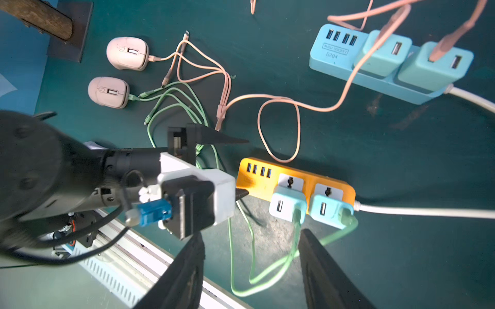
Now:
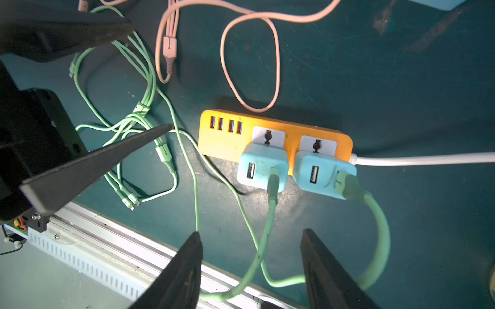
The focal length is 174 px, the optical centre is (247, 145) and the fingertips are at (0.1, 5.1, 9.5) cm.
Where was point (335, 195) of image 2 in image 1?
[338, 226]
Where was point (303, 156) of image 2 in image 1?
[315, 196]
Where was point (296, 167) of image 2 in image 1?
[311, 204]
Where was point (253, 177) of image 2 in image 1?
[281, 211]
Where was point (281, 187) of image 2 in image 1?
[302, 219]
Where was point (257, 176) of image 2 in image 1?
[283, 210]
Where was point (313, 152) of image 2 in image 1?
[324, 196]
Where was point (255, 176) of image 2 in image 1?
[282, 210]
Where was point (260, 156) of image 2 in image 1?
[286, 196]
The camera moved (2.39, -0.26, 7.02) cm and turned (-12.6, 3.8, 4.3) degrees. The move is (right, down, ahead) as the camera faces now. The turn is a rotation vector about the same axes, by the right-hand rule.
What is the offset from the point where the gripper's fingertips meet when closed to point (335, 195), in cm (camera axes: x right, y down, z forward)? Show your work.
Same point in image 1: (338, 226)
Lens distortion: small, but non-square pixels can throw off triangulation
Estimated depth ≈ 13.9 cm
Right of the camera ≈ 7.0 cm
Down from the camera ≈ 3.8 cm
Offset = (right, down, depth) - fingertips = (7.0, 3.8, 13.9) - (0.1, 5.1, 9.5) = (6.9, -1.3, 4.4) cm
Between the fingers? no
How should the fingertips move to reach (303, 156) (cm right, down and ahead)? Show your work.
Same point in image 1: (315, 196)
Lens distortion: small
Without the rotation = (315, 196) rotated by (12.6, -3.8, -4.3) degrees = (302, 151)
Shift in y = 151 - 156 = -5 px, too small to triangulate
Estimated depth ≈ 14.4 cm
Right of the camera = (x - centre x) × depth / focal length = (303 - 247) × 14.4 / 174 = 4.6 cm
Down from the camera = (y - centre y) × depth / focal length = (156 - 145) × 14.4 / 174 = 0.9 cm
Offset = (right, down, depth) - fingertips = (4.6, 0.9, 14.4) - (0.1, 5.1, 9.5) = (4.5, -4.2, 4.9) cm
Between the fingers? no
